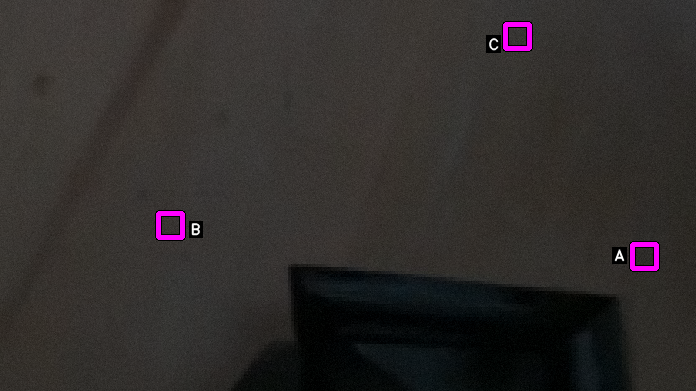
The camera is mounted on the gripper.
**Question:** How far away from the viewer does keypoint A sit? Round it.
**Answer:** 15 cm.

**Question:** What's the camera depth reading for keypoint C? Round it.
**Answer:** 16 cm.

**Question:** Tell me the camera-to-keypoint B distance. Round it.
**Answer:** 11 cm.

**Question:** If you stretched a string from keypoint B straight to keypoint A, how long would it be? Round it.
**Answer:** 10 cm.

